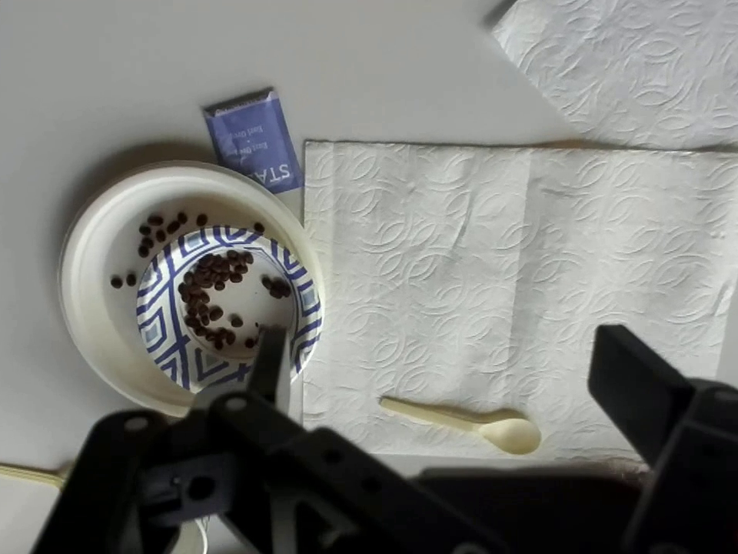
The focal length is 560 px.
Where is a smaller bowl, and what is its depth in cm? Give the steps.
Position in the image: (201, 366)
Endpoints: (136, 318), (318, 294)
Apparent size = sqrt((318 - 136)^2 + (318 - 294)^2) = 184 px
Actual size: about 15.1 cm
Depth = focal length * actual size / apparent size = 560 * 15.1 / 184 = 46.0 cm
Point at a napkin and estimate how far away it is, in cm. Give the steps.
Position in the image: (495, 248)
Endpoints: (525, 412), (532, 148)
Apparent size = sqrt((532 - 525)^2 + (412 - 148)^2) = 264 px
Actual size: about 22.8 cm
Depth = focal length * actual size / apparent size = 560 * 22.8 / 264 = 48.4 cm
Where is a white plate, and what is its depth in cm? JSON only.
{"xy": [191, 187], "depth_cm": 45.8}
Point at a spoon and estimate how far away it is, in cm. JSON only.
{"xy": [512, 433], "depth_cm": 50.0}
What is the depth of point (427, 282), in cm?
47.5
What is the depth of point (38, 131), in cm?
45.7
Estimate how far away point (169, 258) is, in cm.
45.0
